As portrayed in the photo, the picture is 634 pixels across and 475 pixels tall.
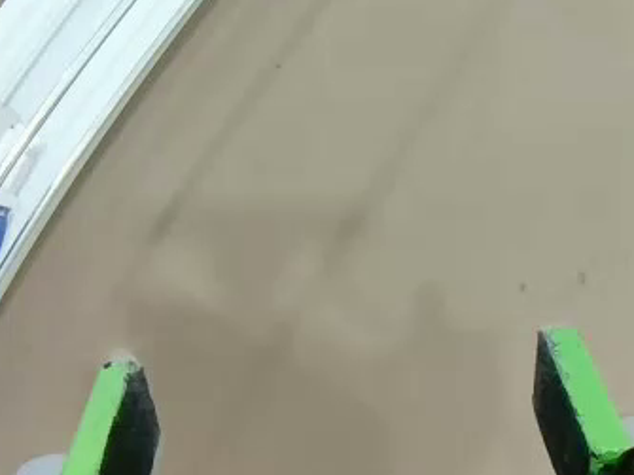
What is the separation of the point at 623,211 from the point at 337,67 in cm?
13.2

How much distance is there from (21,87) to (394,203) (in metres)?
0.147

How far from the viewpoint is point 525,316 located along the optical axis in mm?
260

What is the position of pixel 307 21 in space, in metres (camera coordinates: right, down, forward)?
(-0.005, -0.083, 0.256)

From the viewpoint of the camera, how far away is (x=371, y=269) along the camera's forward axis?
0.833 feet

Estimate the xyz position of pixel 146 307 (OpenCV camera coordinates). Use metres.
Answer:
(-0.062, 0.026, 0.245)

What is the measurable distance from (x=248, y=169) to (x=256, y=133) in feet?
0.045

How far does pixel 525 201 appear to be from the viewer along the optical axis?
0.262 m

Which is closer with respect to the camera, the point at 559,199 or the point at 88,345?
the point at 88,345

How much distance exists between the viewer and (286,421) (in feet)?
0.814

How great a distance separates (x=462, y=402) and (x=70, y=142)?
17.5cm

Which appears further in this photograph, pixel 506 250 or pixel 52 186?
pixel 506 250

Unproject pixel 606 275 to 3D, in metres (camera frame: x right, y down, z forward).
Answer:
(0.118, 0.017, 0.264)

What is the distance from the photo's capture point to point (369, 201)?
255mm

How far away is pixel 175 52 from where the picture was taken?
0.249 metres

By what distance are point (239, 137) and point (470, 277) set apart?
0.102 metres

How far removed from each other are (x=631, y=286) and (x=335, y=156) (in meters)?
0.134

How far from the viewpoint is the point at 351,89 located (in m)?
0.256

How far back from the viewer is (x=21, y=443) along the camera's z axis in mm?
237

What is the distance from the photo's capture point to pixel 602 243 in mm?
265
